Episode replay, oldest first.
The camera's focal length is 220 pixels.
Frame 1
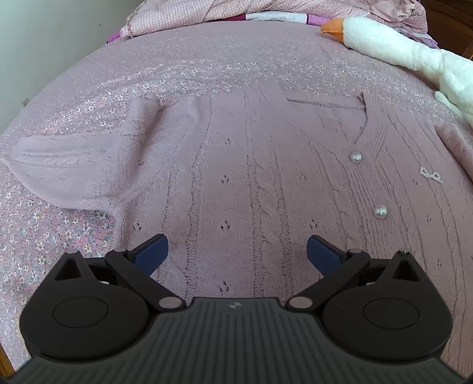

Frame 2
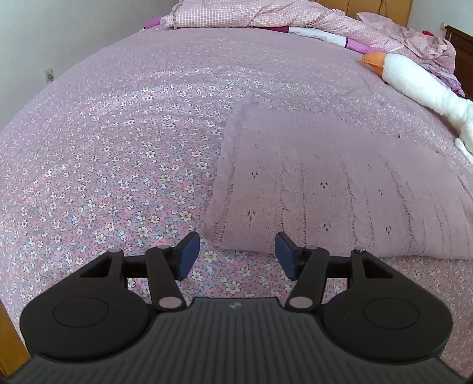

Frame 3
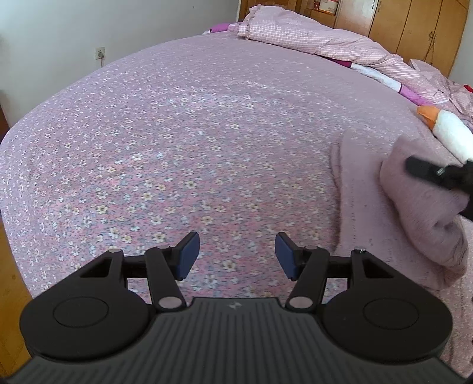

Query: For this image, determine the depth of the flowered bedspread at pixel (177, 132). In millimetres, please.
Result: I'd say 304 millimeters.
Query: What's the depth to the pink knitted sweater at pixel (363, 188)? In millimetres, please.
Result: Depth: 281 millimeters.
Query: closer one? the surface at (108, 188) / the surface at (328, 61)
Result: The nearer one is the surface at (108, 188).
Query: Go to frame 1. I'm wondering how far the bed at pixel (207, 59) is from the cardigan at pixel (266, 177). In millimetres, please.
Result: Somewhere around 352 millimeters.
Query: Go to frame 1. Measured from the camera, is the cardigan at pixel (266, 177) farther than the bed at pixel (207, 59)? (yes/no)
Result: no
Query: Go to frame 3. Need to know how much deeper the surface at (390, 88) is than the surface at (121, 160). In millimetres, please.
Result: About 563 millimeters.
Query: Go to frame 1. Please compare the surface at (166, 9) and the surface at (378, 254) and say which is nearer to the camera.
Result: Looks like the surface at (378, 254).
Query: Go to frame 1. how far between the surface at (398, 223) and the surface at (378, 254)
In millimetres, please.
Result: ~42 millimeters
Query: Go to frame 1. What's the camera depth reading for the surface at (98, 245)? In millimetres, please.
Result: Roughly 165 millimeters.
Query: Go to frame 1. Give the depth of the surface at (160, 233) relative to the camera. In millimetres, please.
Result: About 174 millimeters from the camera.
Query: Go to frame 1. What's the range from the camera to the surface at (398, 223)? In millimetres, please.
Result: I'd estimate 165 millimeters.
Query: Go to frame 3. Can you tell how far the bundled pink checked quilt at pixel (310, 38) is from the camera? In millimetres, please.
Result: The camera is 811 millimeters from the bundled pink checked quilt at pixel (310, 38).
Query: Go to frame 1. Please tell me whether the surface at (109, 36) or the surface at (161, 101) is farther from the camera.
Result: The surface at (109, 36), I'd say.
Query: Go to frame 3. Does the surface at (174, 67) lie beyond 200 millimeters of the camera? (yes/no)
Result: yes
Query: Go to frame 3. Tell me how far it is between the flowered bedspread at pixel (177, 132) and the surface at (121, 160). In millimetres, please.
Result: They're about 91 millimeters apart.
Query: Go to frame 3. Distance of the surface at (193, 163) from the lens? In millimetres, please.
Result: It's 267 millimeters away.
